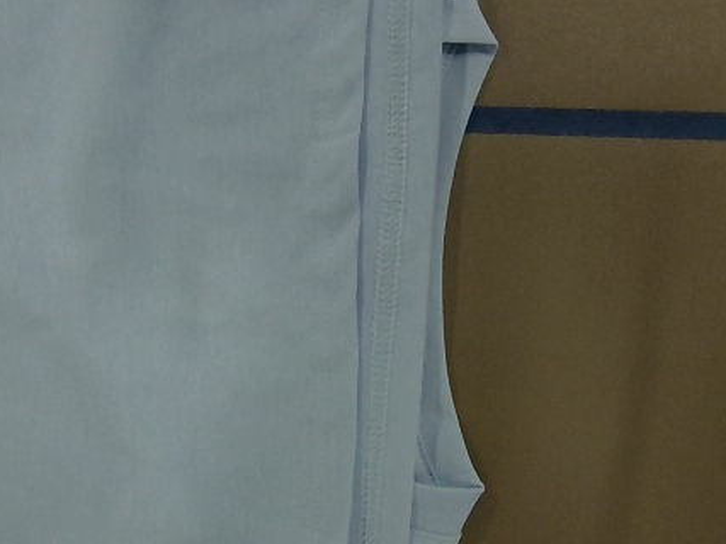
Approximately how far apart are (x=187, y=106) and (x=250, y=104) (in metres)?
0.025

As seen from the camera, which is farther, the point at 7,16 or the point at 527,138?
the point at 7,16

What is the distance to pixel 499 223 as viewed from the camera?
0.943 feet

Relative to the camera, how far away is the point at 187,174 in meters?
0.301

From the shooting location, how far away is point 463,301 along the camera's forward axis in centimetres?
28.8

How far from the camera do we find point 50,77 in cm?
31.0

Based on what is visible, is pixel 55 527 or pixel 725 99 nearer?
pixel 725 99

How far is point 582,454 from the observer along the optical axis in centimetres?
28.1

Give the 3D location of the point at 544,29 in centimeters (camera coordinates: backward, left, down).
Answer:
(-28.6, -6.6, -8.7)

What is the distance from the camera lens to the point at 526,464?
0.930 feet

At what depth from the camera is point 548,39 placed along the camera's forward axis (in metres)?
0.286

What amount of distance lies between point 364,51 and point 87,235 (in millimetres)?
128

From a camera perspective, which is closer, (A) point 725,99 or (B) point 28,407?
(A) point 725,99

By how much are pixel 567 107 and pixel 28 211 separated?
21.0 cm

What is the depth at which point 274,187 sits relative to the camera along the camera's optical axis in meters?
0.296

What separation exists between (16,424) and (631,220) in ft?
0.808

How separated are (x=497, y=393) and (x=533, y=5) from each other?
141 mm

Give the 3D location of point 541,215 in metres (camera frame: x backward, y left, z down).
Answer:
(-0.285, -0.064, -0.021)

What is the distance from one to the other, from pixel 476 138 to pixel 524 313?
66mm

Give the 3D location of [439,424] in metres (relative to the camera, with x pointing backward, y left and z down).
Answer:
(-0.287, -0.028, 0.056)

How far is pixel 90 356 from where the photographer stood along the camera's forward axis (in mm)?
303
